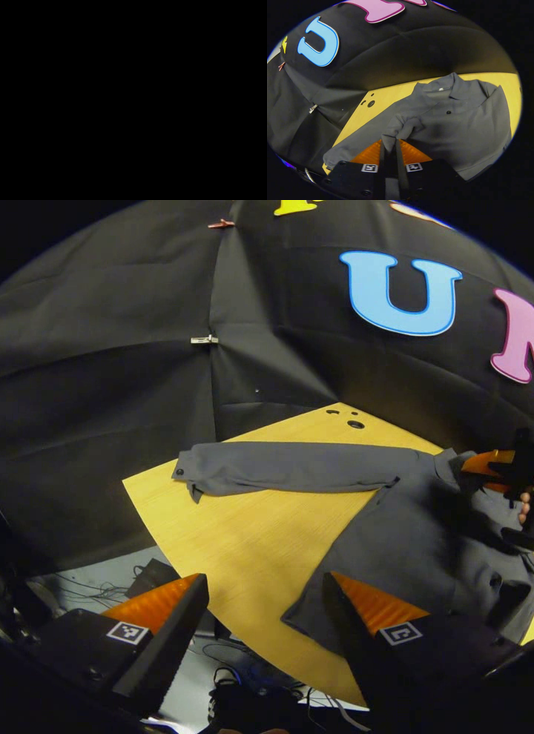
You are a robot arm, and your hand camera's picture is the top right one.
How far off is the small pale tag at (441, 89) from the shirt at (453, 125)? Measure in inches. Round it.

Just about 7 in.

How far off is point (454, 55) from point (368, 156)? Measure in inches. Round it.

Just about 14 in.

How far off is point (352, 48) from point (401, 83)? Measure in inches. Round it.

Just about 12 in.

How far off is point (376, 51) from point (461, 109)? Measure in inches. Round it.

Just about 14 in.

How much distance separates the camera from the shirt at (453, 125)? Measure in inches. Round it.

Somewhere near 7 in.

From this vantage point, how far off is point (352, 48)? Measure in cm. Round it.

Approximately 24 cm.

